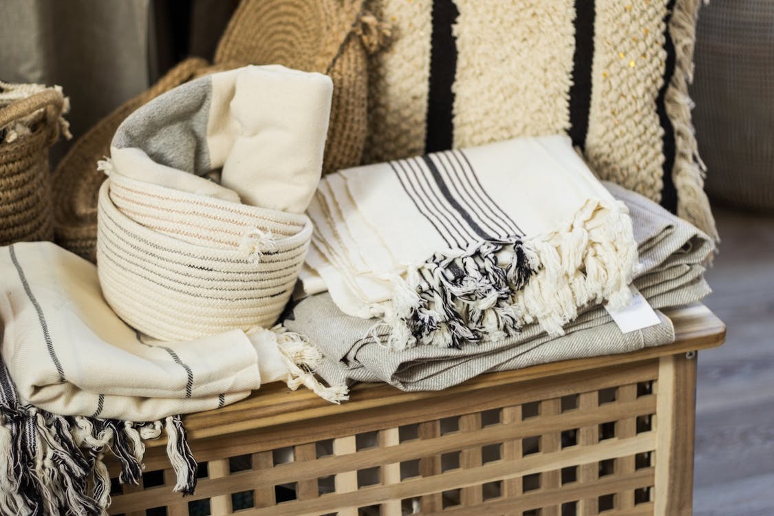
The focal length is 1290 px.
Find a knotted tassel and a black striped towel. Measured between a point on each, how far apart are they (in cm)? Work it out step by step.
Knotted tassel: at (180, 456), depth: about 125.1 cm
Black striped towel: at (471, 242), depth: about 132.5 cm
Difference across the image: about 35.5 cm
Depth difference = 132.5 - 125.1 = 7.4 cm
Distance = sqrt(difference across the image^2 + depth difference^2) = sqrt(35.5^2 + 7.4^2) = 36.3 cm
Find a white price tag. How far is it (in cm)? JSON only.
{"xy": [633, 314], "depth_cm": 133.6}
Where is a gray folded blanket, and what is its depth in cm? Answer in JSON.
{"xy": [532, 344], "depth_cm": 132.7}
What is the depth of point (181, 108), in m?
1.35
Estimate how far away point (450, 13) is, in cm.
154.4
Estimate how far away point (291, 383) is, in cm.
130.1
